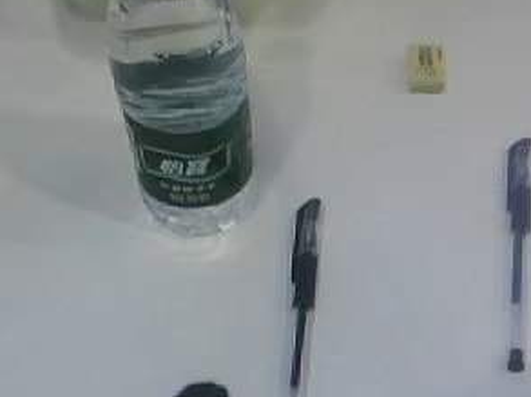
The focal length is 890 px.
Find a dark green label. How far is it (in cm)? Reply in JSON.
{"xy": [191, 171], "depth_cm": 42.3}
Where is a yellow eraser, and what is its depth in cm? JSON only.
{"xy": [424, 58], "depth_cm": 54.8}
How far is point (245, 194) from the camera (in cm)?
46.2
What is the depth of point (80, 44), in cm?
55.3
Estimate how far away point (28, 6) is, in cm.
57.1
